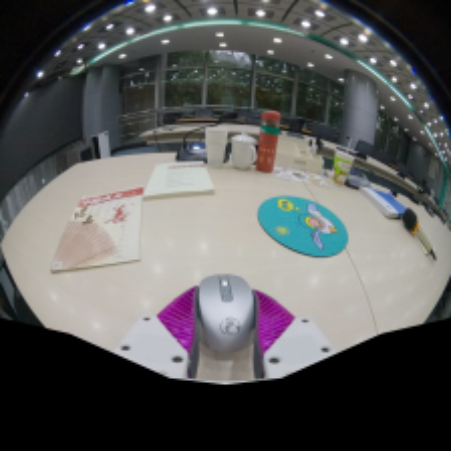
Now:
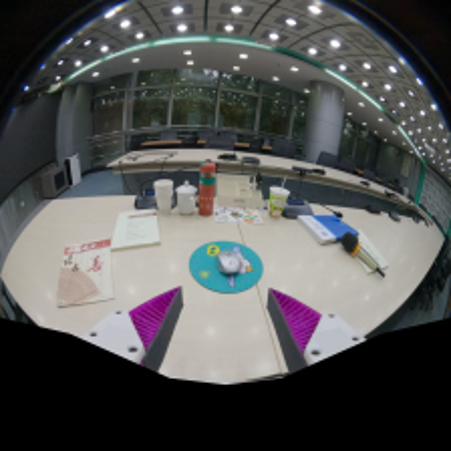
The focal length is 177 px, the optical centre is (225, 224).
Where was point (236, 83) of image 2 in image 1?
[269, 69]
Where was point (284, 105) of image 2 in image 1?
[319, 93]
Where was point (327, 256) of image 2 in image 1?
[395, 230]
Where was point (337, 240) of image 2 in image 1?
[399, 216]
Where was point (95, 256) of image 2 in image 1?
[119, 206]
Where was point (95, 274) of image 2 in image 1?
[115, 227]
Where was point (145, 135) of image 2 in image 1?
[179, 114]
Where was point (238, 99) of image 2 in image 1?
[272, 85]
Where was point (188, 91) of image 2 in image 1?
[220, 75]
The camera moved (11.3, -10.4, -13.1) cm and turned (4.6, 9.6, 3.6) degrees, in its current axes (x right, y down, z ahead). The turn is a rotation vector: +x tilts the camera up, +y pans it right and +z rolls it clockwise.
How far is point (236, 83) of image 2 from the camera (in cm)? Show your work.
Same point in image 1: (269, 69)
Lens distortion: too large to triangulate
Depth ≈ 403.7 cm
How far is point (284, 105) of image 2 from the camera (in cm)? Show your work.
Same point in image 1: (319, 93)
Lens distortion: too large to triangulate
Depth ≈ 462.8 cm
